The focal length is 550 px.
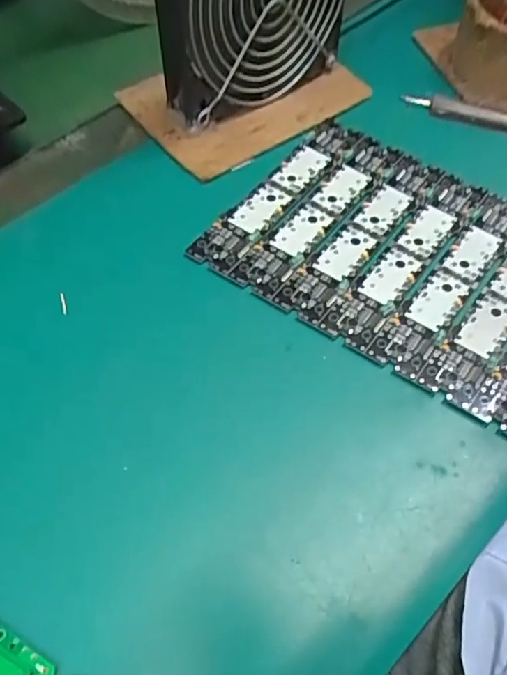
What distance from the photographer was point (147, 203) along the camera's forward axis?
1.143 ft

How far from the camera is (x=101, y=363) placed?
0.298m

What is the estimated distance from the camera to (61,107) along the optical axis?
0.405 m

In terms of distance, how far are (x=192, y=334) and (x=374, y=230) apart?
0.396 ft

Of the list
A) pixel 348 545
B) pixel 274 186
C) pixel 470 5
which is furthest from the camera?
pixel 470 5

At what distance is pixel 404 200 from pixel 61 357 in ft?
0.709

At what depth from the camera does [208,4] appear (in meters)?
0.337

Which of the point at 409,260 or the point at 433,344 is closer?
the point at 433,344

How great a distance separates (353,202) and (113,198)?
5.47 inches

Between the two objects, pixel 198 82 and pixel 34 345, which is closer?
pixel 34 345

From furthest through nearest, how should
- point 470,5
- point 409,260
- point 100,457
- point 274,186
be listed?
point 470,5 > point 274,186 > point 409,260 > point 100,457

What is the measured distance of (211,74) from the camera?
0.367 meters

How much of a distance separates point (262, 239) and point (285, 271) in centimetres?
2.7

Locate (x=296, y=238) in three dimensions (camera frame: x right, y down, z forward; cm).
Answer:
(2.5, -5.1, 33.2)

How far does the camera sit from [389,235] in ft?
1.090

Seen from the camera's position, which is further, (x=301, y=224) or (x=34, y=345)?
(x=301, y=224)

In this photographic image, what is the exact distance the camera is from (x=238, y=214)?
1.125 ft

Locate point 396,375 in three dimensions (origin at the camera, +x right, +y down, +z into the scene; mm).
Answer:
(72, 22, 275)

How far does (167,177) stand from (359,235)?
12.0cm

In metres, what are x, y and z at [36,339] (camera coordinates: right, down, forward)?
(-0.111, 0.005, 0.300)

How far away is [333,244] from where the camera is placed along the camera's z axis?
32.8 centimetres

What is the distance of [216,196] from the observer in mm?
358
